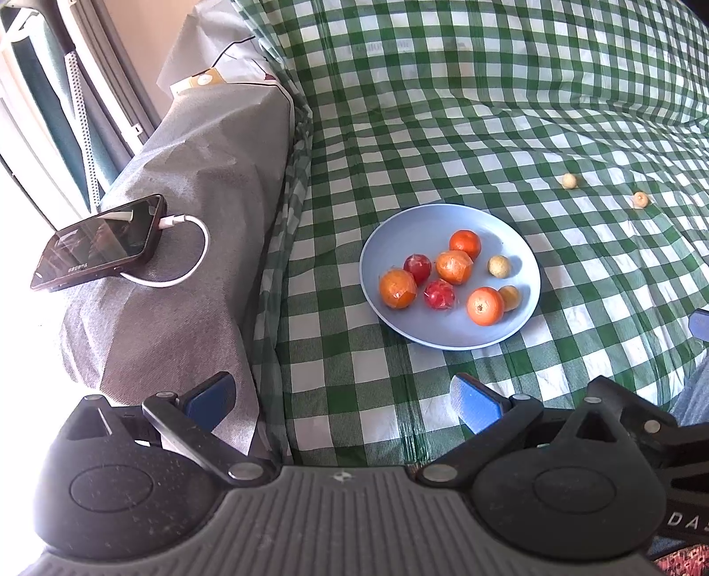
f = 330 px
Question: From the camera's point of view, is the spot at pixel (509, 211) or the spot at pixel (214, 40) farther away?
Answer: spot at pixel (214, 40)

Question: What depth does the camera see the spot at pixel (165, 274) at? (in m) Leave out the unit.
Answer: 0.228

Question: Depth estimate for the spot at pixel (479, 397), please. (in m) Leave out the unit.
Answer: 0.113

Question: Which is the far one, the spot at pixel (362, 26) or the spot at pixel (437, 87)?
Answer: spot at pixel (437, 87)

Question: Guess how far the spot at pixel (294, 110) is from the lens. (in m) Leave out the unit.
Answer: 0.531

